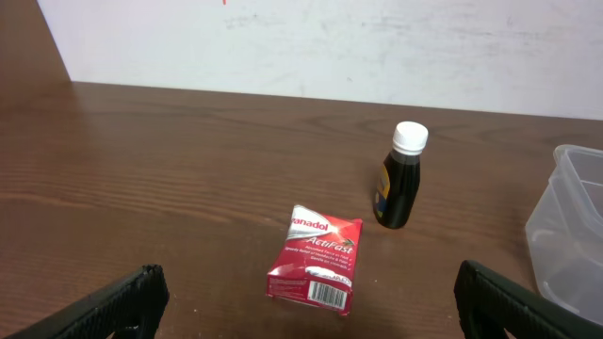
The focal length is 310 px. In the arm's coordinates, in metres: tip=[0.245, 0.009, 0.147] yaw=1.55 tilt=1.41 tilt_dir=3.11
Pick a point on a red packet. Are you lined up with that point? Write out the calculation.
Red packet: pixel (316, 259)
Spot straight below the gripper: below the picture
Gap right in the picture: about 0.018 m
Gap up in the picture: about 0.103 m
Picture right, in the arm's axes = (cos(yaw), sin(yaw)) = (cos(1.55), sin(1.55)) = (0.021, 1.000)
Picture up, in the arm's axes = (-sin(yaw), cos(yaw)) = (-1.000, 0.021)
Move = gap right * picture right + gap up * picture up = 0.018 * (0.021, 1.000) + 0.103 * (-1.000, 0.021) = (-0.103, 0.020) m
Goal = tip + move = (0.245, 0.009) + (-0.103, 0.020) = (0.142, 0.029) m
Distance to move = sqrt((-0.103)^2 + 0.020^2) = 0.105 m
Lined up (within 0.02 m)? 0.105 >= 0.02, so no
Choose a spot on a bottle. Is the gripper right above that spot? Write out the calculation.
Bottle: pixel (400, 179)
Spot straight below the gripper: below the picture
Gap right in the picture: about 0.097 m
Gap up in the picture: about 0.173 m
Picture right, in the arm's axes = (cos(yaw), sin(yaw)) = (cos(1.55), sin(1.55)) = (0.021, 1.000)
Picture up, in the arm's axes = (-sin(yaw), cos(yaw)) = (-1.000, 0.021)
Move = gap right * picture right + gap up * picture up = 0.097 * (0.021, 1.000) + 0.173 * (-1.000, 0.021) = (-0.171, 0.101) m
Goal = tip + move = (0.245, 0.009) + (-0.171, 0.101) = (0.074, 0.110) m
Distance to move = sqrt((-0.171)^2 + 0.101^2) = 0.199 m
Lined up (within 0.02 m)? 0.199 >= 0.02, so no
